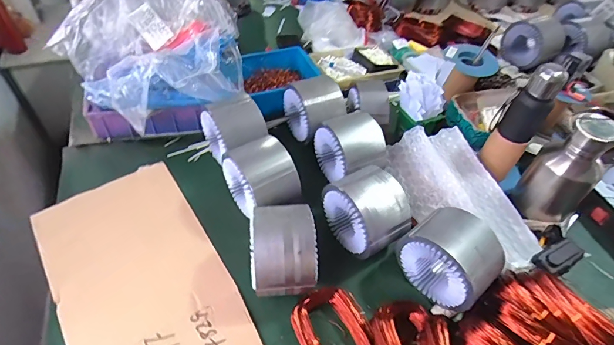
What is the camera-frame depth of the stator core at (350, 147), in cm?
86.1
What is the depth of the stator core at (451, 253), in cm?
68.3
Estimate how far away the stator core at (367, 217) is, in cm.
74.1
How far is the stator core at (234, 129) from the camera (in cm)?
88.3
